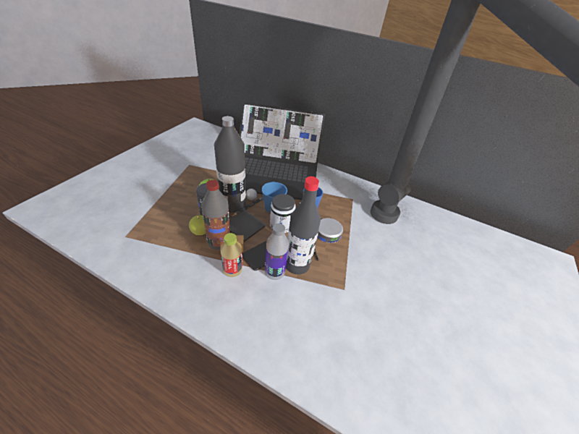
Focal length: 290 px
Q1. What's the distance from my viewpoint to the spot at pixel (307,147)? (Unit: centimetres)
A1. about 118.5cm

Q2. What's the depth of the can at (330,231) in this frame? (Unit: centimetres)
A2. about 89.4cm

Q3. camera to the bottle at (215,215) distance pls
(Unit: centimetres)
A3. about 74.9cm

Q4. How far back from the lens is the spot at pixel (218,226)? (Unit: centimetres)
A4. about 77.6cm

